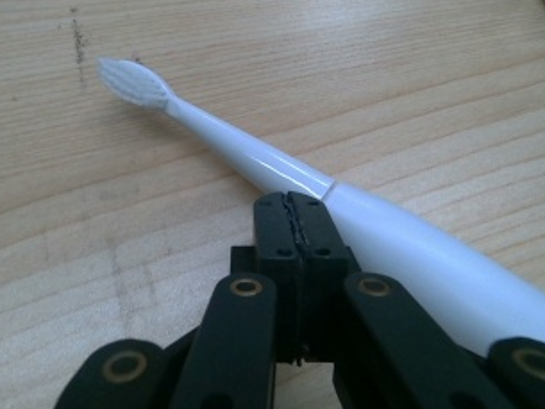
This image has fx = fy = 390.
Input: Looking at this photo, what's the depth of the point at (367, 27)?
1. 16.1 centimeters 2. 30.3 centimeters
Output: 1
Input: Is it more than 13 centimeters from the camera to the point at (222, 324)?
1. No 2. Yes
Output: 1
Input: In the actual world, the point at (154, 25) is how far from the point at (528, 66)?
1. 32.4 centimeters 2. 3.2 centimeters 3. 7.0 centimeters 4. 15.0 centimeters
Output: 4
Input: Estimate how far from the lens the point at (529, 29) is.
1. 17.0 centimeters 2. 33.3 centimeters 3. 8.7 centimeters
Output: 1
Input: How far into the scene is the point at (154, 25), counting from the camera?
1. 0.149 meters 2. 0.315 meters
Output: 1
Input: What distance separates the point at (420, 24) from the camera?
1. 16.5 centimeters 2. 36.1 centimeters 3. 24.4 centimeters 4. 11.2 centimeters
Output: 1
